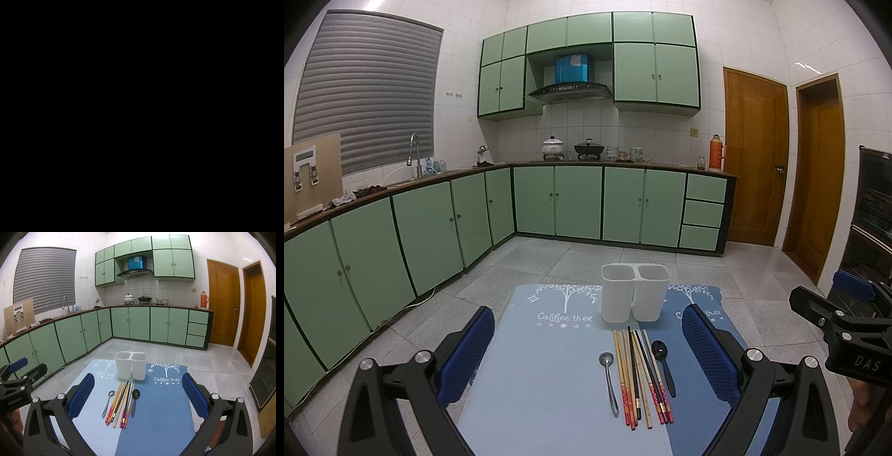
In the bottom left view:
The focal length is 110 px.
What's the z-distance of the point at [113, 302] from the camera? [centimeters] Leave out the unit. 279.6
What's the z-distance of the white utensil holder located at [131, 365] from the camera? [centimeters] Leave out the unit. 51.2
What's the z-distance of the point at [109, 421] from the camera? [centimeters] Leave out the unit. 30.2
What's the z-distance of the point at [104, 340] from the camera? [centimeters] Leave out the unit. 230.1
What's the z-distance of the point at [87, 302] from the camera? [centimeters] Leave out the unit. 224.4
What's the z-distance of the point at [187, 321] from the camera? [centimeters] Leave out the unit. 175.6
